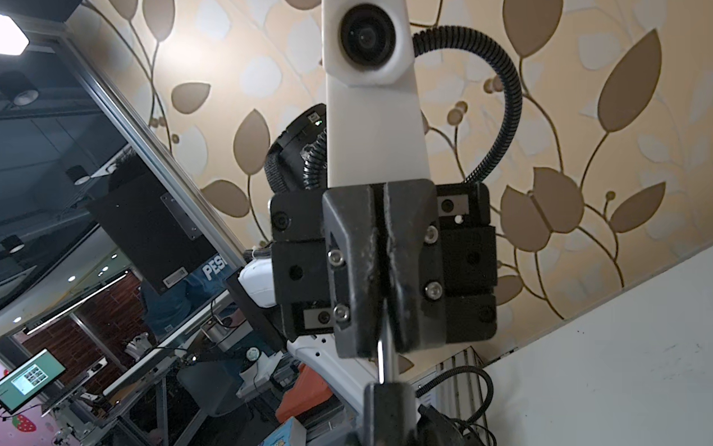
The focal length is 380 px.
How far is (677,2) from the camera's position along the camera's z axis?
0.553 m

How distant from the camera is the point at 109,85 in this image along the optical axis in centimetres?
77.4

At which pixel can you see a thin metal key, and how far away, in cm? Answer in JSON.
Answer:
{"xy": [384, 363], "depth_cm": 9.0}

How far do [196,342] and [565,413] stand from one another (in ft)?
2.621

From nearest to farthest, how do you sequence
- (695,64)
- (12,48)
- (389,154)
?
(389,154) → (695,64) → (12,48)

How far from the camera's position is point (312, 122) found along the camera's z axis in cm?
26.4

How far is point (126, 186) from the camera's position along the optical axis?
0.874 meters

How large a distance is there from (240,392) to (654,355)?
4.442 feet

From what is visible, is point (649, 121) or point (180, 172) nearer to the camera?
point (649, 121)

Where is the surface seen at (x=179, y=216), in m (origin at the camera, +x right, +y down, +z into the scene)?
(-0.405, -0.012, 0.928)

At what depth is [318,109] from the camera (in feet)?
0.889

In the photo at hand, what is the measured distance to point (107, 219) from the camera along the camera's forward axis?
849 millimetres

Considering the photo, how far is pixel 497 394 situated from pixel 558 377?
10.9cm

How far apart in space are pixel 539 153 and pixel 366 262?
0.652 metres

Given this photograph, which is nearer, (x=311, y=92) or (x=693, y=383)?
(x=693, y=383)

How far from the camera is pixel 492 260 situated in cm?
16.7

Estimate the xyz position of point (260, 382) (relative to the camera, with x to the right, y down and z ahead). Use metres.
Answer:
(-0.337, 0.543, 1.387)

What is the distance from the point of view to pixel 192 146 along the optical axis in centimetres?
77.9
